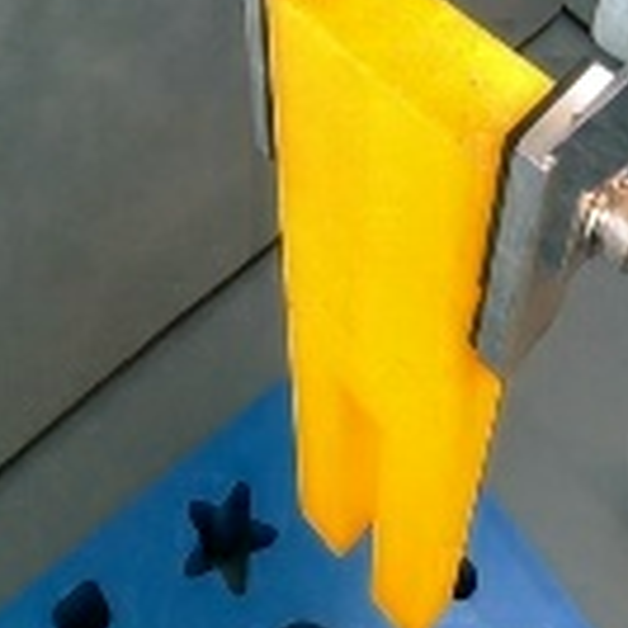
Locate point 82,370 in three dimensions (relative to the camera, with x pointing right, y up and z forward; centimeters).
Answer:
(-13.8, -2.6, 44.8)

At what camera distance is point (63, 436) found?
0.44m

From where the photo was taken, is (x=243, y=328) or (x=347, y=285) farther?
(x=243, y=328)

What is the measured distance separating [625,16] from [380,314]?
7.0cm

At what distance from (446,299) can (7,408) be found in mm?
358

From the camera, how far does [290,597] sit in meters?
0.34

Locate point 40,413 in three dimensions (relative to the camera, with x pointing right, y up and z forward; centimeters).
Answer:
(-16.0, -4.4, 43.7)

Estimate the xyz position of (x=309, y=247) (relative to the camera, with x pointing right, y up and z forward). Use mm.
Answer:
(-1, 11, 163)

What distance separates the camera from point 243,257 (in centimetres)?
49.9

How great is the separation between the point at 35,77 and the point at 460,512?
1.110 ft

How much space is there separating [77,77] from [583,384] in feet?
1.10

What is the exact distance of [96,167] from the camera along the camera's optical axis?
1.465 ft

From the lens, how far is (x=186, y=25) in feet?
1.54

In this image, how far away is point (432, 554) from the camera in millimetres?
191

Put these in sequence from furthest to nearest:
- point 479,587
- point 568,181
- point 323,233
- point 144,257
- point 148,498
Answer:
point 144,257 > point 148,498 > point 479,587 > point 323,233 > point 568,181

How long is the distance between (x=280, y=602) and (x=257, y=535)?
3.1 cm

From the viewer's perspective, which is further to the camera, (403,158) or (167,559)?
(167,559)

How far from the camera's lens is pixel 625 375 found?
465 millimetres

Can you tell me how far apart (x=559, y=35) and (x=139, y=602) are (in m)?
0.50

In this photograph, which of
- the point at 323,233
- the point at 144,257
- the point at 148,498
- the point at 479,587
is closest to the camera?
the point at 323,233

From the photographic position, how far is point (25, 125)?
1.394 feet

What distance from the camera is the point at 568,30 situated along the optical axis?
636mm

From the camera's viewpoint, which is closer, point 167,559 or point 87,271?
point 167,559
